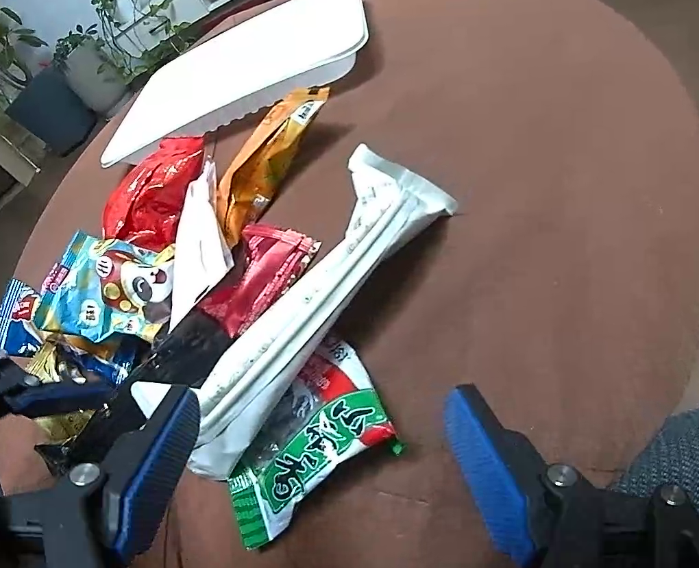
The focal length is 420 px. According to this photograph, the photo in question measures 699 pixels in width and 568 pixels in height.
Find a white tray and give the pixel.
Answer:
(251, 74)

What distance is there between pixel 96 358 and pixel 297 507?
0.148 m

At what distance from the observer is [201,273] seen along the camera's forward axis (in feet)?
0.628

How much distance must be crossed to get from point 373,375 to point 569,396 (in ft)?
0.242

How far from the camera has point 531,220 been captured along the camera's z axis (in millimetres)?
166

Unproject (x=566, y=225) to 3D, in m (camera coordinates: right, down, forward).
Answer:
(0.091, -0.024, 0.158)

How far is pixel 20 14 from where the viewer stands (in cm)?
137.3

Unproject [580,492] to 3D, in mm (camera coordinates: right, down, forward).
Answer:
(47, 42, 68)

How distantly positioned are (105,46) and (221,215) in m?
2.098

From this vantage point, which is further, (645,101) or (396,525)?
(645,101)

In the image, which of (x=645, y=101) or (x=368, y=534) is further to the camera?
(x=645, y=101)

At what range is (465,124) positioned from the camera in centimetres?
20.9

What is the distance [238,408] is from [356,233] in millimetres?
79

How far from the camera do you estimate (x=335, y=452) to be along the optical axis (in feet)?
0.430

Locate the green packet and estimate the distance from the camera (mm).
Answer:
(319,458), 132 mm

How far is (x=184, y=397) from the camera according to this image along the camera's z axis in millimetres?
100

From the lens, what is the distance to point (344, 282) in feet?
0.510

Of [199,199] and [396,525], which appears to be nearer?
[396,525]

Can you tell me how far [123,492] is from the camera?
6.5 centimetres
